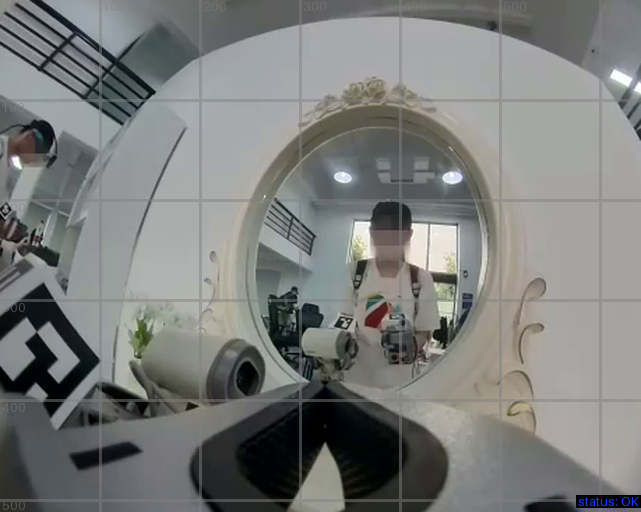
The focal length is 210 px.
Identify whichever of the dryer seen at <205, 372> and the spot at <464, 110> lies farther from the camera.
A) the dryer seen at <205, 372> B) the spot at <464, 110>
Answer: B)
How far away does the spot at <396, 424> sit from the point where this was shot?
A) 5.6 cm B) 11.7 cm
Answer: A)
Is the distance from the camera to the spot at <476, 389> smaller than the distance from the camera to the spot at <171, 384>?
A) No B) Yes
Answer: A)
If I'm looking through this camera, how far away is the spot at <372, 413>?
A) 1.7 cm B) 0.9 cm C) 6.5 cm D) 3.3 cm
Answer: C)
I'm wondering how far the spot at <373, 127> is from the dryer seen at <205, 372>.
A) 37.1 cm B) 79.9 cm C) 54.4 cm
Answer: C)
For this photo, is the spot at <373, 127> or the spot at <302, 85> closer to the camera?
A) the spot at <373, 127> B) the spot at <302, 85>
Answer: A)
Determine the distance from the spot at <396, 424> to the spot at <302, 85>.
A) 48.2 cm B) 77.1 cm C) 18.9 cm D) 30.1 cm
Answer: B)
